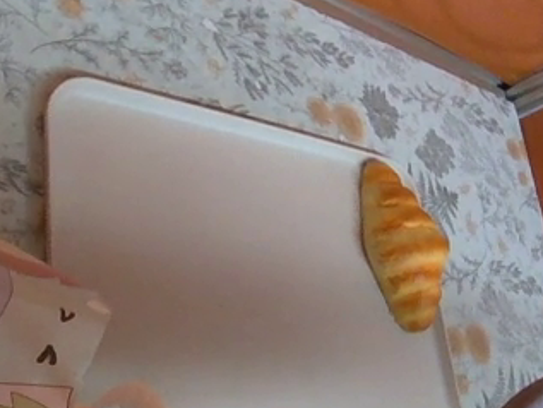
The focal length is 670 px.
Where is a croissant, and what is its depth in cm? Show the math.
Location: (405, 240)
Opposite edges: (370, 159), (434, 314)
Span in the image = √((434 - 370)² + (314 - 159)²) = 168 px
Physical span ≈ 15.0 cm
Depth = focal length · physical span / span in the image = 670 · 15.0 / 168 = 59.8 cm
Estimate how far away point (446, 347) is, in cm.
60.9
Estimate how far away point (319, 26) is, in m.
0.658
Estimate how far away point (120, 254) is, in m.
0.433
